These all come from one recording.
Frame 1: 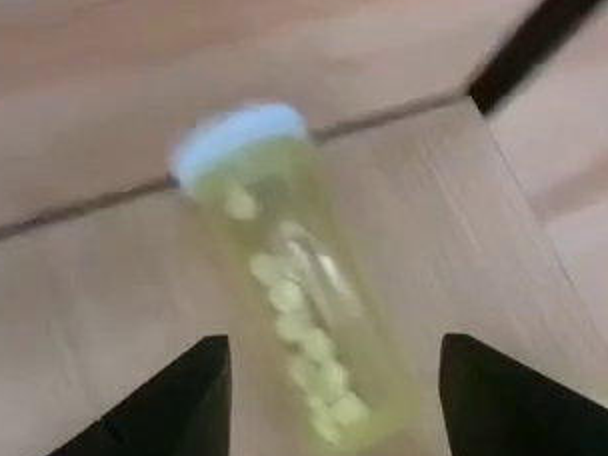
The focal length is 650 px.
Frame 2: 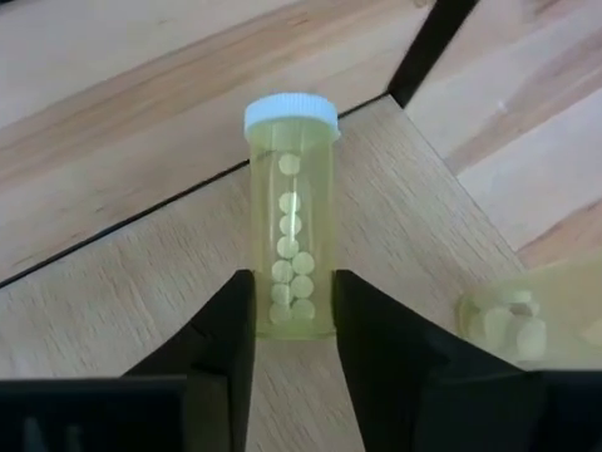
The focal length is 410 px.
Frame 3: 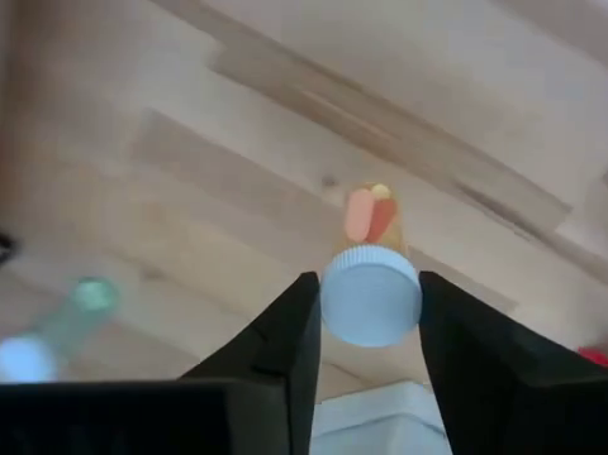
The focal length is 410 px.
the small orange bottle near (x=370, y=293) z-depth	96 mm.
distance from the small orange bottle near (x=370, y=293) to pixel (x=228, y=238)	145 mm.
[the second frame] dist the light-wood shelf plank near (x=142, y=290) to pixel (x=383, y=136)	95 mm.
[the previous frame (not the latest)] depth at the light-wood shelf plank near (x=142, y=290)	113 mm.
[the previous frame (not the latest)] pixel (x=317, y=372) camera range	115 mm.
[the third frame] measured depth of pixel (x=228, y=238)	229 mm.
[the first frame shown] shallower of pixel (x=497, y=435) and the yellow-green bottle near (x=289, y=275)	Pixel (x=497, y=435).
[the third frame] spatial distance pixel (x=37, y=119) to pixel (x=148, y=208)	68 mm.
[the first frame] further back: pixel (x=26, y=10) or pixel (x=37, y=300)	Pixel (x=26, y=10).
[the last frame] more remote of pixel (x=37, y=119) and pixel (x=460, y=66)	Pixel (x=37, y=119).
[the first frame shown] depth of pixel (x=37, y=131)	178 mm.
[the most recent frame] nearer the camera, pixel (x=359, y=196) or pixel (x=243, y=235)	Pixel (x=359, y=196).
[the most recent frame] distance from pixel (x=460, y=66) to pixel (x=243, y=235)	136 mm.
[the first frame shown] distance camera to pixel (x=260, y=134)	125 mm.
